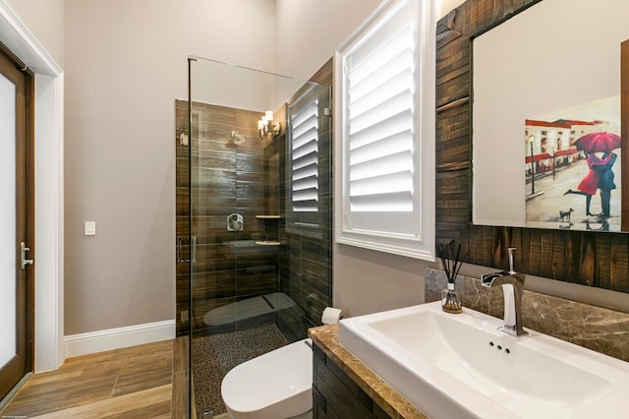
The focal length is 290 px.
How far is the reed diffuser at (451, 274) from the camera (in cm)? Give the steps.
Endpoints: (450, 240), (454, 314)
Physical size ≈ 28.0 cm
Size in the image = √((454 − 450)² + (314 − 240)²) = 74 px
Depth = focal length × physical size / size in the image = 290 × 28.0 / 74 = 109.7 cm
